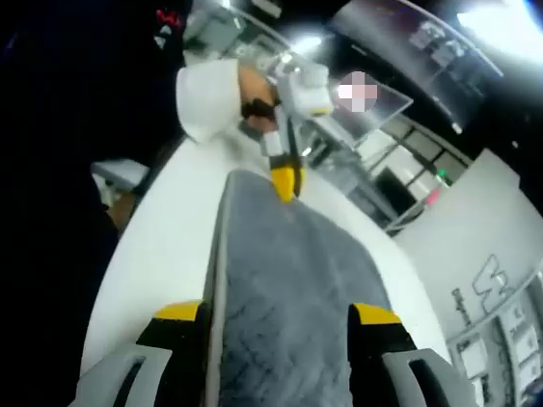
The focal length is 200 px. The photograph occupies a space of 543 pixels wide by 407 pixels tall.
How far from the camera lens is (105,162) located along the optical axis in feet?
0.835

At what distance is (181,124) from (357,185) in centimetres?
223.0

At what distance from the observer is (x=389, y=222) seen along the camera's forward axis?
2.501 m

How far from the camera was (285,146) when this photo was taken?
26.8 centimetres

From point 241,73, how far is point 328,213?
0.321 meters

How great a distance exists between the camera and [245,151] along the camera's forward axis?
0.360 m

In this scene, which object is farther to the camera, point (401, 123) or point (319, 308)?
point (401, 123)

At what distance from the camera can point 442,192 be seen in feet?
6.898

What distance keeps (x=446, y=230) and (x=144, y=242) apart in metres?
2.989

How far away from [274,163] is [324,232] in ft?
0.427

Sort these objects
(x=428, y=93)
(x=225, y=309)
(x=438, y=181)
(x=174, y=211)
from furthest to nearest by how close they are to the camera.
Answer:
(x=438, y=181) → (x=428, y=93) → (x=174, y=211) → (x=225, y=309)

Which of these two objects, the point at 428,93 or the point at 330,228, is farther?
the point at 428,93

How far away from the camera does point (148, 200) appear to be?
153 millimetres

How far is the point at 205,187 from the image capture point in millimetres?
219

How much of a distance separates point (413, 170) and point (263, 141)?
4.243 m

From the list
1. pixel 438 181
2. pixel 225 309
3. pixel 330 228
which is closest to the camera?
pixel 225 309

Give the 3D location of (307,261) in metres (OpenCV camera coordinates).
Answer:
(0.040, 0.065, 0.219)

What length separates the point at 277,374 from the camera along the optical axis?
0.326ft

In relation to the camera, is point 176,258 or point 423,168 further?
point 423,168

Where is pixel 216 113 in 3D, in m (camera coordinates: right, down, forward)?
(-0.074, -0.123, 0.251)

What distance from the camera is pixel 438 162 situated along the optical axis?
289.5 cm

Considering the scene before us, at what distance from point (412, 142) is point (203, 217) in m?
4.788

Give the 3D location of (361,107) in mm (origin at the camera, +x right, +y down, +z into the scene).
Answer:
(283, -307, 554)
